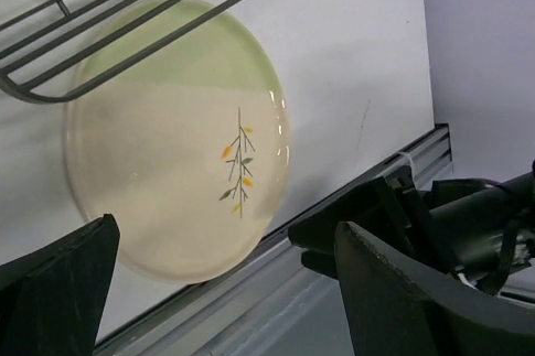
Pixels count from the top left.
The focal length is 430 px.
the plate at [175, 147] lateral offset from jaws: 4 cm to the left
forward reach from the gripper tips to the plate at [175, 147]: 14 cm
